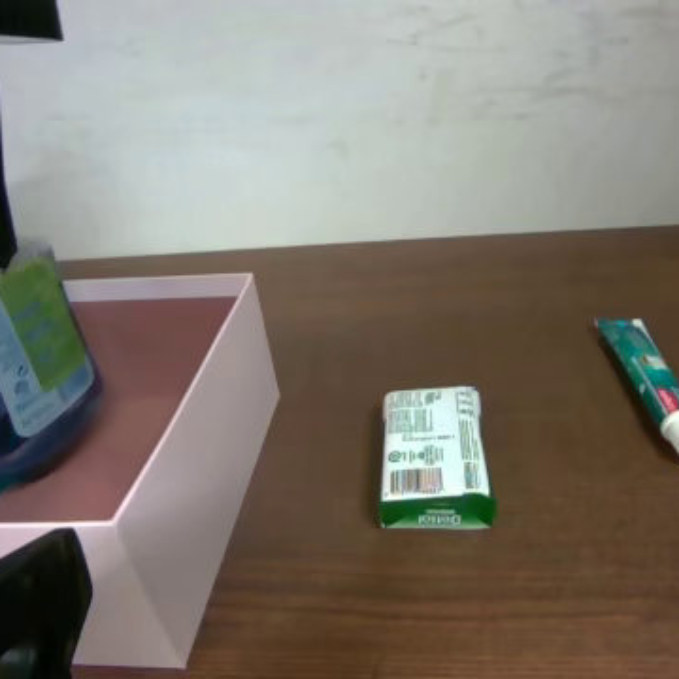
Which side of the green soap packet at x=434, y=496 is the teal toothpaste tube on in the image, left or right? right
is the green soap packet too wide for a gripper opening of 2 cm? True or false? True.
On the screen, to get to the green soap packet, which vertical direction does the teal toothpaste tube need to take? down
